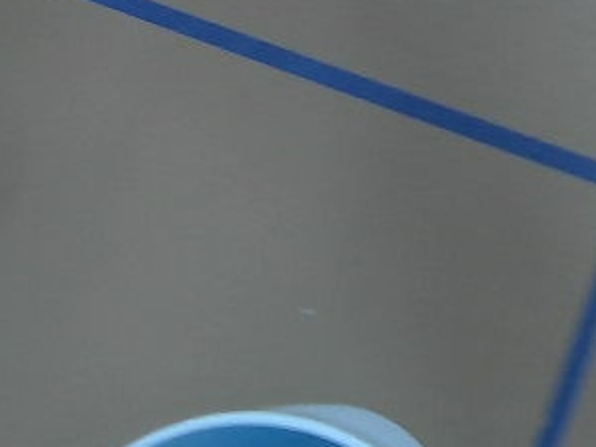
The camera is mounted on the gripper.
The range from the camera to the spot at pixel column 11, row 225 is 45.8 cm.
The distance from the spot at pixel column 243, row 405 to the spot at pixel column 123, row 139 is 13.5 cm.
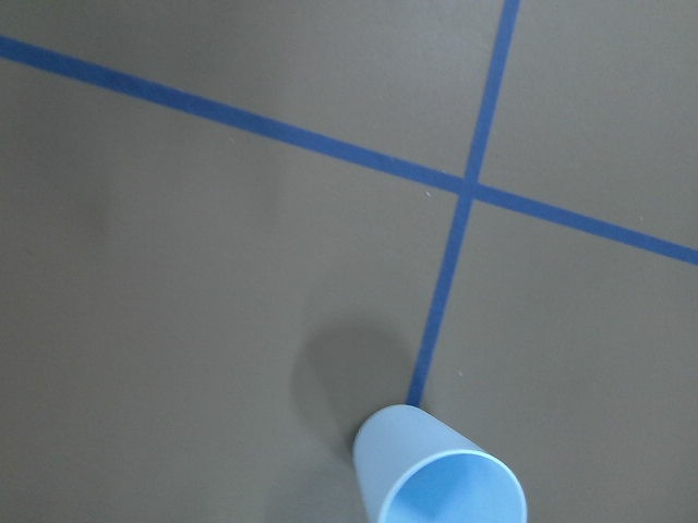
The range from the camera to the spot at pixel column 324, row 184 is 28.8 cm.
The distance from the spot at pixel column 666, row 251 to the spot at pixel column 324, row 184 is 24.5 cm.
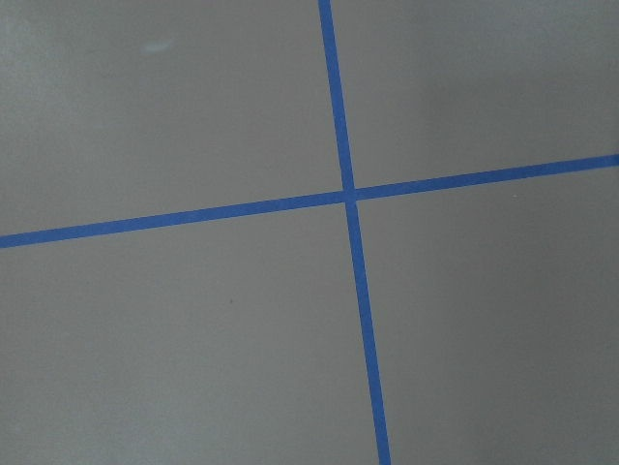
The range from the camera to the spot at pixel column 471, row 429 is 39.1 cm.
The distance from the spot at pixel column 368, row 372 to the spot at pixel column 88, row 310 is 24.1 cm.
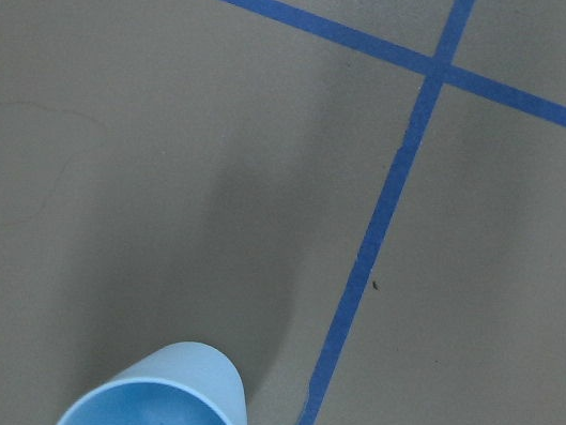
The range from the camera to the spot at pixel column 463, row 357 is 26.0 cm.
The distance from the spot at pixel column 340, row 89 to the spot at pixel column 307, row 128 is 2.7 cm.
